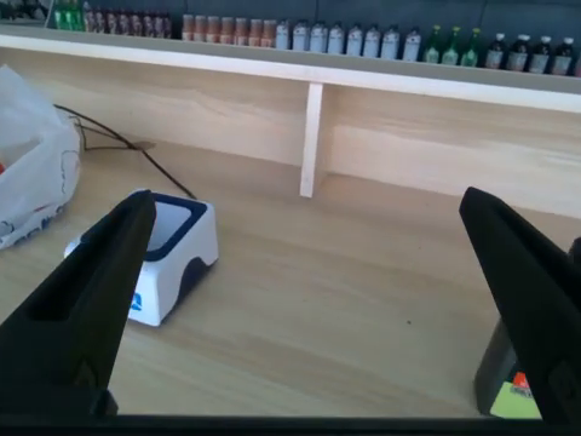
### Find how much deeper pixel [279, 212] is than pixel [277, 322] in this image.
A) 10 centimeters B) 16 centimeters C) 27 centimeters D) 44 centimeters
B

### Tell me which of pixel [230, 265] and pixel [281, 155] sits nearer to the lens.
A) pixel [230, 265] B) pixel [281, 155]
A

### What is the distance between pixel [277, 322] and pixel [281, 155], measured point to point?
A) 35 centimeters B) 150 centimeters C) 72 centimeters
A

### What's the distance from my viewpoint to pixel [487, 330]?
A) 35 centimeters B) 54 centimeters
A

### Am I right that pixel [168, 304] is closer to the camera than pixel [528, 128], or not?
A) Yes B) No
A

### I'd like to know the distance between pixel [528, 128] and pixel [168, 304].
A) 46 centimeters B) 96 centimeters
A

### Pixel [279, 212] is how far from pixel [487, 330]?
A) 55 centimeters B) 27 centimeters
B

